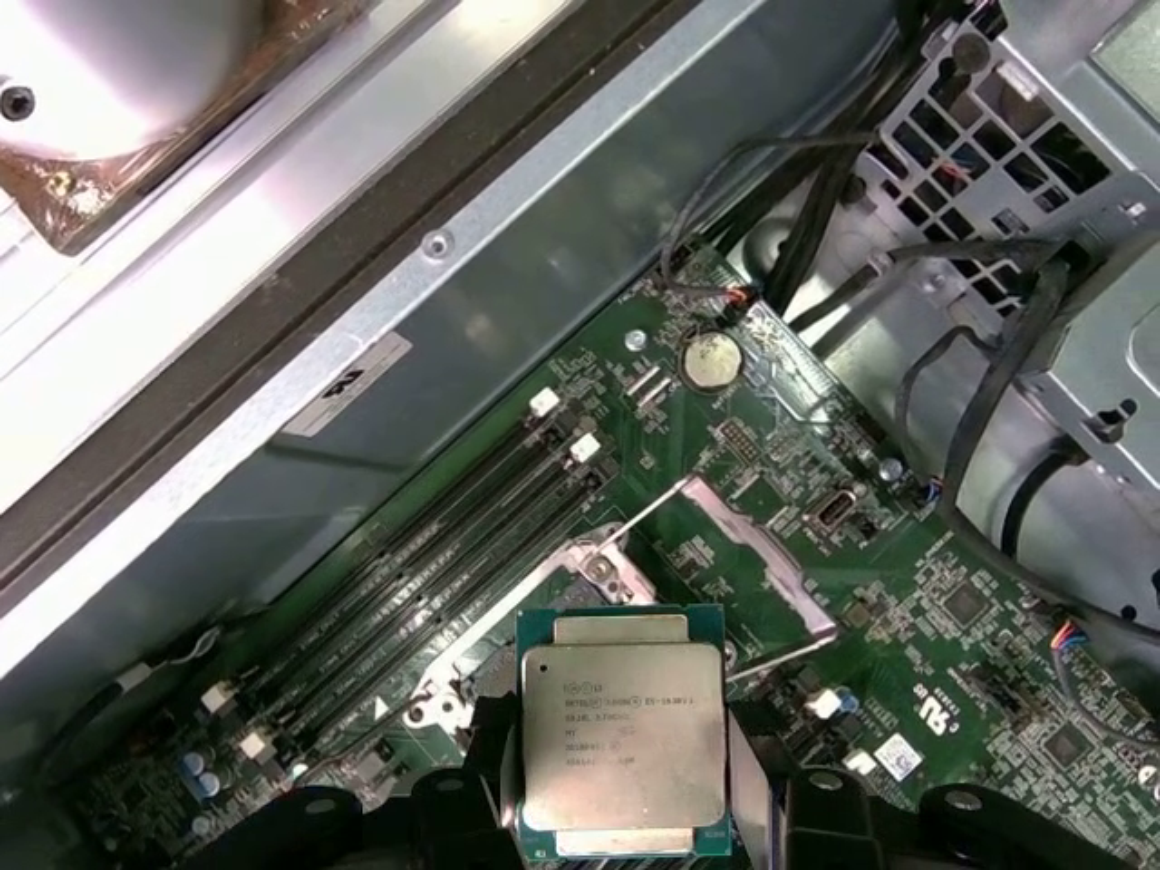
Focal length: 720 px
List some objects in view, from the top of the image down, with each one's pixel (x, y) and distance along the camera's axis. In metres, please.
1. brown plastic bag: [69, 203], 0.283 m
2. black cable: [676, 232], 0.224 m
3. black cable: [1024, 252], 0.220 m
4. black cable: [1052, 287], 0.184 m
5. black cable: [905, 390], 0.266 m
6. silver metal computer case: [198, 405], 0.108 m
7. black RAM slot: [522, 446], 0.253 m
8. black cable: [1063, 454], 0.257 m
9. black RAM slot: [546, 477], 0.252 m
10. green computer motherboard: [756, 486], 0.254 m
11. black cable: [60, 742], 0.199 m

